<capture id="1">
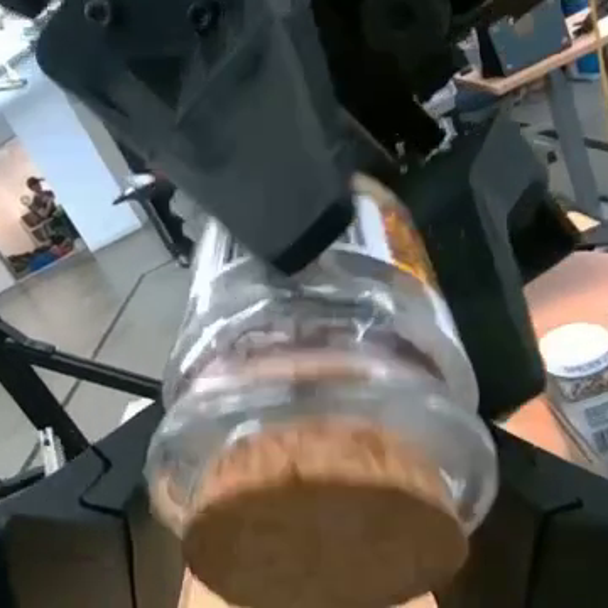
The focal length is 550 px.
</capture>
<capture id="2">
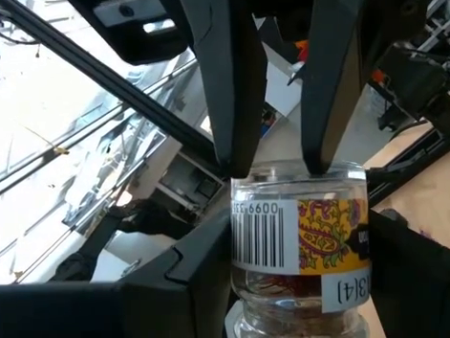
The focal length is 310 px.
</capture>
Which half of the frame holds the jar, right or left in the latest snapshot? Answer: right
